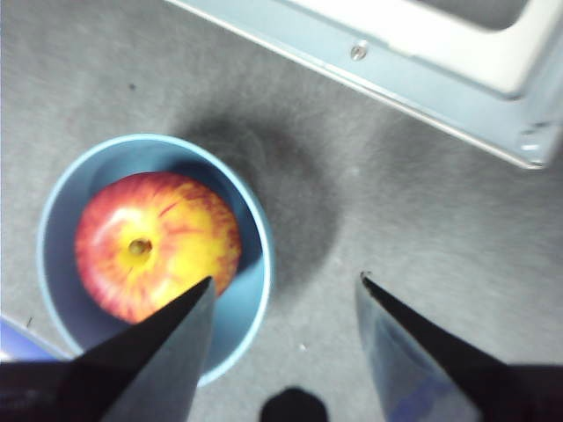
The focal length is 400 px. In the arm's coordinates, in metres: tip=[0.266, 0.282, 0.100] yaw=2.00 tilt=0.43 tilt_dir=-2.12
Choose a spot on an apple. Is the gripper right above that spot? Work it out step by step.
Apple: at (157, 244)
Where the gripper would land: (326, 252)
Gap right in the image ≈ -0.067 m
Gap up in the image ≈ 0.008 m
Image right, in the arm's axes = (cos(yaw), sin(yaw)) = (cos(2.00), sin(2.00)) = (-0.416, 0.909)
Image up, in the arm's axes = (-sin(yaw), cos(yaw)) = (-0.909, -0.416)
Move = gap right × image right + gap up × image up = -0.067 × (-0.416, 0.909) + 0.008 × (-0.909, -0.416) = (0.021, -0.064) m
Goal = tip + move = (0.266, 0.282) + (0.021, -0.064) = (0.287, 0.218) m
Length of the move = √(0.021² + (-0.064)²) = 0.067 m
Lined up (within 0.02 m)? 0.067 ≥ 0.02, so no
